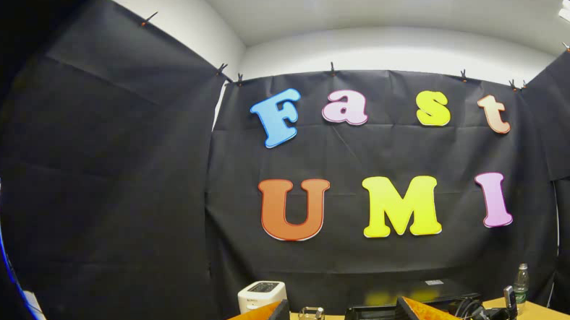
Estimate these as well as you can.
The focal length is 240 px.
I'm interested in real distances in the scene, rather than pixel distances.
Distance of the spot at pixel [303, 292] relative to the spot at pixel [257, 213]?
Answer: Roughly 0.428 m.
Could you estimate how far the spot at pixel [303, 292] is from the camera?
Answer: The camera is 0.796 m from the spot at pixel [303, 292].
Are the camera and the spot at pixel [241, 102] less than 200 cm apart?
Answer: Yes
